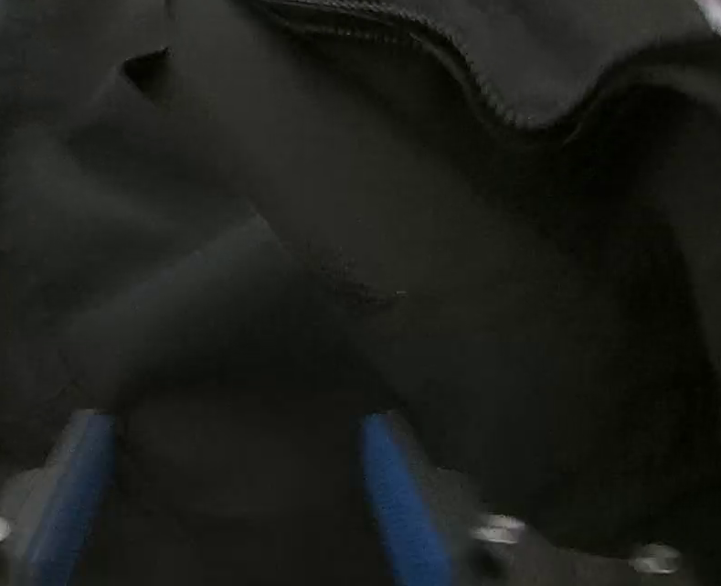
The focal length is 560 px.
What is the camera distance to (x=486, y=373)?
0.541 ft

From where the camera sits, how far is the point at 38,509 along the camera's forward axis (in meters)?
0.075

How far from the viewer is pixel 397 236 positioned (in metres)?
0.174

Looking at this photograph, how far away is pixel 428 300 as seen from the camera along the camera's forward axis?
0.552ft

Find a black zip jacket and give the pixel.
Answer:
(248,127)

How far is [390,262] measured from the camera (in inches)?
6.70

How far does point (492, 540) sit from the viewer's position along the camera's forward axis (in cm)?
7.9

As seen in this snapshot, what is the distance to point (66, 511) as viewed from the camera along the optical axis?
81 mm

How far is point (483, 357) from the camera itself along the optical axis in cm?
16.6
